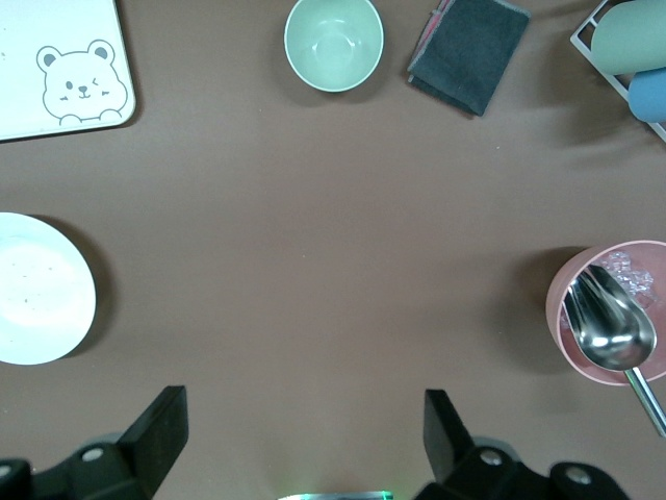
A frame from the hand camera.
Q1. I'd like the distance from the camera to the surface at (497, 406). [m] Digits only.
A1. 0.64

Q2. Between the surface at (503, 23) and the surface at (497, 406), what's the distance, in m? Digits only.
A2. 0.56

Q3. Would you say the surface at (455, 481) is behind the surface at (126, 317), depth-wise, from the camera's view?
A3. Nope.

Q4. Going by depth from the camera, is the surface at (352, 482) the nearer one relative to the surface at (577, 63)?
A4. Nope.

